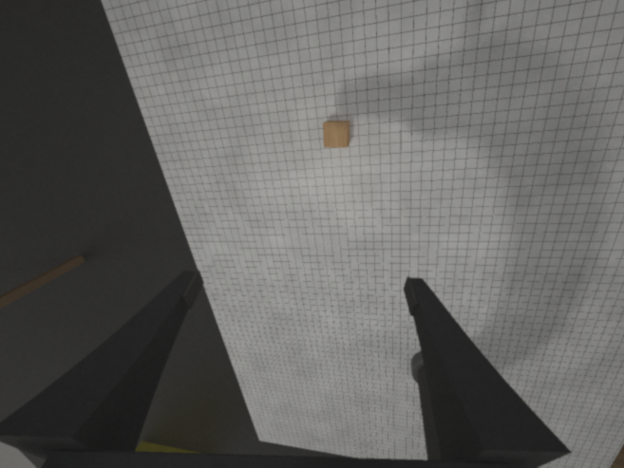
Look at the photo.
Query: is the block on the gripper's right side
(A) No
(B) Yes
Result: B
Query: For the next grasp on the surface at 577,270, shift left or shift right?
(A) right
(B) left
Result: A
Query: How far forward must the end effector still travel before its fingertips draw level with the block?
(A) 90.7 cm
(B) 44.4 cm
(C) 21.8 cm
Result: C
Query: Need to know: does aligning with the surface at 519,326 require a leftward move of the jaws?
(A) No
(B) Yes
Result: A
Query: Is the gripper going to be short of the surface at 577,270 even after moving 31 cm in the direction it points?
(A) No
(B) Yes
Result: A
